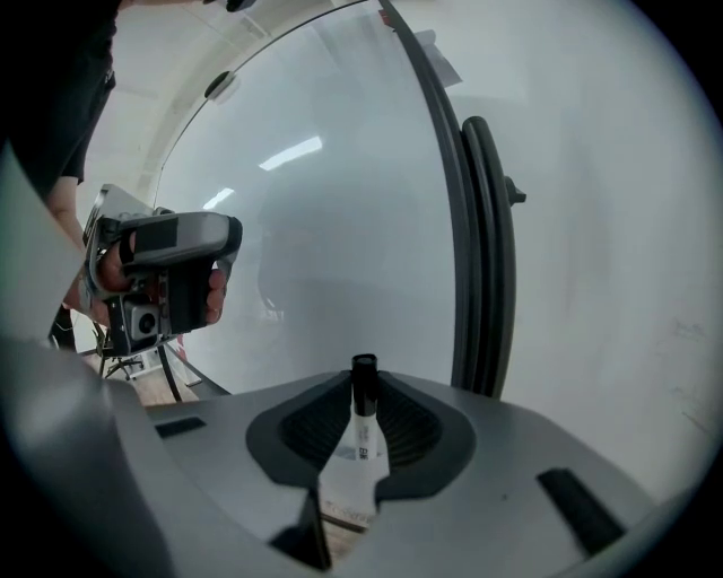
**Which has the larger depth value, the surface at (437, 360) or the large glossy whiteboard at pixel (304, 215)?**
The large glossy whiteboard at pixel (304, 215).

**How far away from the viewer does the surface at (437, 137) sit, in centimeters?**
Roughly 10.9 centimeters.

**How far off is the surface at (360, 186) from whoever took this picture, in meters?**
Roughly 0.140 meters.

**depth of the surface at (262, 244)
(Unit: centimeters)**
Roughly 18.6 centimeters.

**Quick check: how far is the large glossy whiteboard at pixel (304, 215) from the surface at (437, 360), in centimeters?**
Roughly 18.6 centimeters.

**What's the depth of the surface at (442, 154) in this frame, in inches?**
Roughly 4.3 inches.

